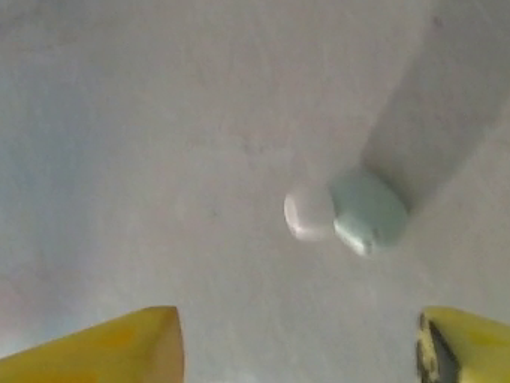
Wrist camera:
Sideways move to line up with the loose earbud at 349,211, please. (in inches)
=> right 0.5 in
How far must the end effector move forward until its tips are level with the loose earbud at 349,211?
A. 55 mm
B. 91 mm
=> A
